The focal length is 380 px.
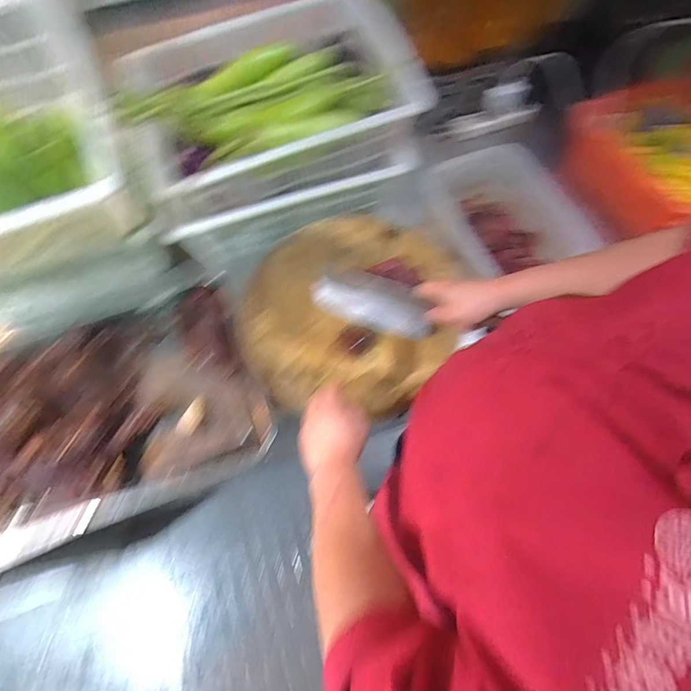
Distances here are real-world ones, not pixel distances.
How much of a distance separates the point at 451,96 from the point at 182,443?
112.7cm

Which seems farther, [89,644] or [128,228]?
[89,644]

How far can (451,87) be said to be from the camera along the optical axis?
1086 millimetres

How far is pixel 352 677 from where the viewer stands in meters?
0.266

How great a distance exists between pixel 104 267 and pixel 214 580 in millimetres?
1160

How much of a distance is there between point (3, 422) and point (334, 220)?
0.716 meters

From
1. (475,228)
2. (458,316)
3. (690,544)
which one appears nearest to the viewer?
(690,544)

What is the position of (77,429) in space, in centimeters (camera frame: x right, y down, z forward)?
(-47.2, 14.9, 67.9)

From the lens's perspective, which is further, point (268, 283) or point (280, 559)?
point (280, 559)

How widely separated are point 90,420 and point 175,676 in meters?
1.109

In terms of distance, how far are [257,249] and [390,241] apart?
30.9 centimetres

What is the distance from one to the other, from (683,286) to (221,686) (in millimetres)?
1664

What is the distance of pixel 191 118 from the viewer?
0.707 m

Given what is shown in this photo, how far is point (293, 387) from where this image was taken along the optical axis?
2.219 ft

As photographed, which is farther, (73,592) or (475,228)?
(73,592)

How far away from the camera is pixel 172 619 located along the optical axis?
1.332m

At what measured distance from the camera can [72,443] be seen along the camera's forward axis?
670 millimetres

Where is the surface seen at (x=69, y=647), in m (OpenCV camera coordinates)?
(-0.935, 1.023, 1.304)

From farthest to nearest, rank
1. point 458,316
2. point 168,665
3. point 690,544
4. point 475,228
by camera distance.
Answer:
point 168,665 → point 475,228 → point 458,316 → point 690,544

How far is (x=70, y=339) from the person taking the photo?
0.740 meters

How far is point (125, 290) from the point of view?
32.66 inches

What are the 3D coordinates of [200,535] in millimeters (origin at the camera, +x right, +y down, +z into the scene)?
(-532, 695, 1411)

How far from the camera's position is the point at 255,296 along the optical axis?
726mm
